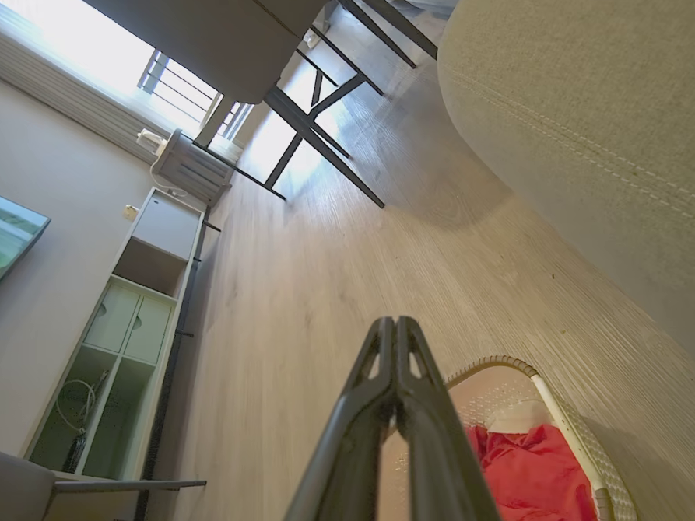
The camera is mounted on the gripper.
depth to point column 510, row 138: 0.3 m.
lens-to-point column 503, row 466 distance: 0.4 m.
point column 8, row 443 depth (from camera): 1.5 m.
point column 58, row 187 range from camera: 2.8 m.
camera depth of point column 163, row 243: 2.3 m.
distance camera to point column 162, row 149: 3.2 m.
depth to point column 528, row 309: 0.6 m.
